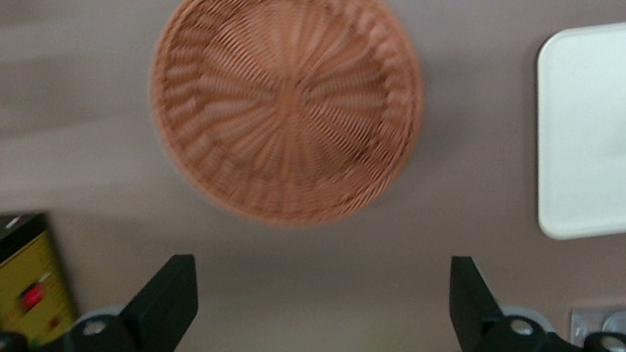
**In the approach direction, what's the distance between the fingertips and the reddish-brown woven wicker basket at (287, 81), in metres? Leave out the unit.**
0.349

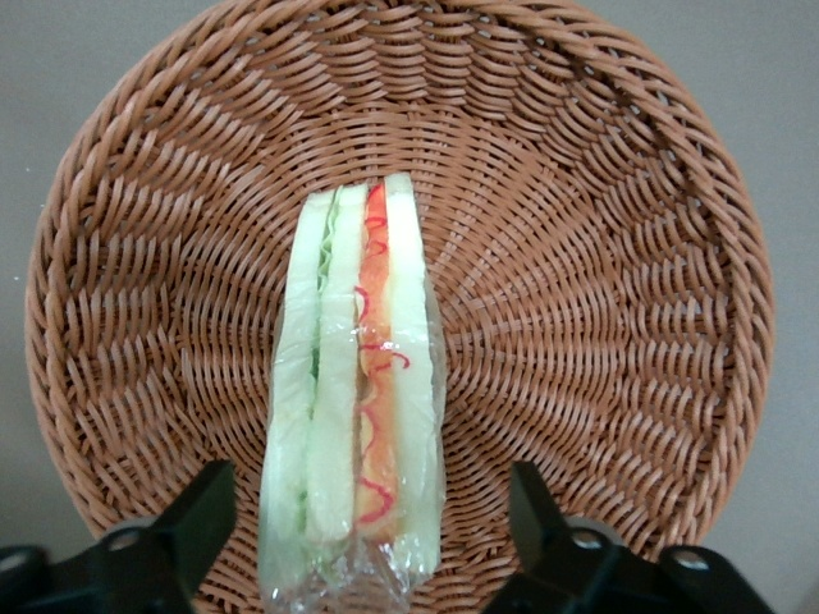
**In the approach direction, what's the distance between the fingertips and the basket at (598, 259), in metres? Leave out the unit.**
0.078

